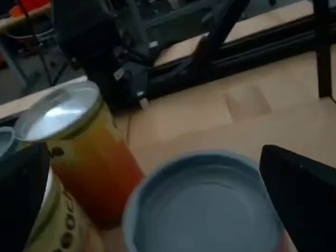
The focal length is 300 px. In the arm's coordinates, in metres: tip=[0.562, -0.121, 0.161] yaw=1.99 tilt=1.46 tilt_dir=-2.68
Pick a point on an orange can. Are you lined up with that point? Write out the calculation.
Orange can: at (82, 147)
Where the gripper would land if it went straight down: (196, 243)
Gap right in the picture ≈ -0.056 m
Gap up in the picture ≈ 0.074 m
Picture right, in the arm's axes = (cos(yaw), sin(yaw)) = (cos(1.99), sin(1.99)) = (-0.407, 0.913)
Picture up, in the arm's axes = (-sin(yaw), cos(yaw)) = (-0.913, -0.407)
Move = gap right · picture right + gap up · picture up = -0.056 · (-0.407, 0.913) + 0.074 · (-0.913, -0.407) = (-0.045, -0.081) m
New position = tip + move = (0.562, -0.121) + (-0.045, -0.081) = (0.517, -0.202) m
Length of the move = √((-0.045)² + (-0.081)²) = 0.093 m
Lined up (within 0.02 m)? 0.093 ≥ 0.02, so no
